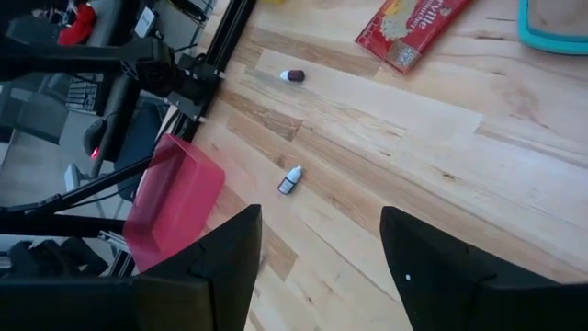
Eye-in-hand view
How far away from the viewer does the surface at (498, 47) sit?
31.7 centimetres
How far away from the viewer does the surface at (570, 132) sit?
26.4 centimetres
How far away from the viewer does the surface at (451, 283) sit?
6.7 centimetres
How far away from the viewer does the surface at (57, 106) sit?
164.5 centimetres
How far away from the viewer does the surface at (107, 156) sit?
92.1 centimetres
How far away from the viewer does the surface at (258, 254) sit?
10.0 centimetres
